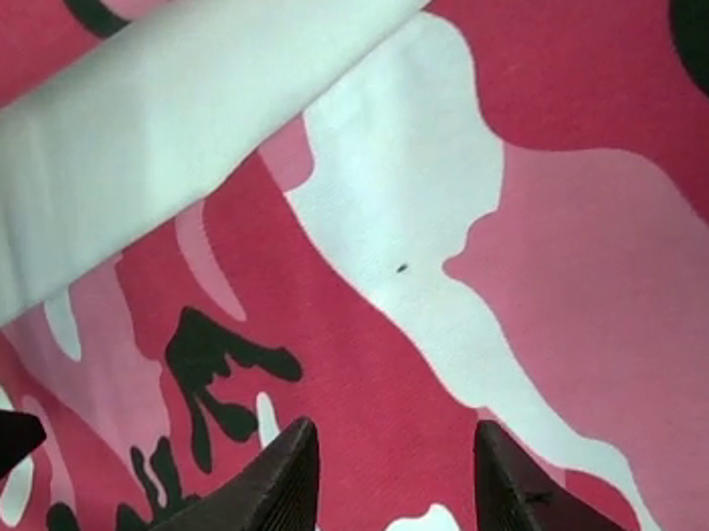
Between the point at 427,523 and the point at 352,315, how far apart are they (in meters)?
0.07

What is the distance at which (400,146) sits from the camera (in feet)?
0.71

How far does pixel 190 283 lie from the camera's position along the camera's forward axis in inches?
11.24

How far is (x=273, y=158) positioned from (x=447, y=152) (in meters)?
0.06

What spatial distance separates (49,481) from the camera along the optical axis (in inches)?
15.15

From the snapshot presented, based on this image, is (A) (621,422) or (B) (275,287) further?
(B) (275,287)

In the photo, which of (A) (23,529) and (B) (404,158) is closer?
(B) (404,158)

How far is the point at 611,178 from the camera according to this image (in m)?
0.18

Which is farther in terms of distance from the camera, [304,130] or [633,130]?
[304,130]

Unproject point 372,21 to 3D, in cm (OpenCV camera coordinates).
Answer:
(0.5, -6.3, 21.1)

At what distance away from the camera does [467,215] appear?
0.21m

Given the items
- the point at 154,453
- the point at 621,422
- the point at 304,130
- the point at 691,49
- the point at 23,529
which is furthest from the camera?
the point at 23,529

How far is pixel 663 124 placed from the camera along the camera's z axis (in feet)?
0.57

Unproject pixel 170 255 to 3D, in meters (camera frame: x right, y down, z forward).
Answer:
(-0.065, -0.003, 0.289)

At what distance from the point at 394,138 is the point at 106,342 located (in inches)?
6.67

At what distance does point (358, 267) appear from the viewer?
237 millimetres

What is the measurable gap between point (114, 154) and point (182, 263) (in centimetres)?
4.8

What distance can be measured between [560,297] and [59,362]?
237 millimetres

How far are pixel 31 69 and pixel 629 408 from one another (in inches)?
7.87

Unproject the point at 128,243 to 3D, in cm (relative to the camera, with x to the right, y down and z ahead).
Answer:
(-8.4, -0.8, 30.3)

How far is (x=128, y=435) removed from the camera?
33.5 cm

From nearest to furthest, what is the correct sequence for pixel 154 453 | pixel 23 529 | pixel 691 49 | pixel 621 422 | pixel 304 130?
pixel 691 49 → pixel 621 422 → pixel 304 130 → pixel 154 453 → pixel 23 529

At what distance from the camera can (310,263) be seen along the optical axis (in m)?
0.25
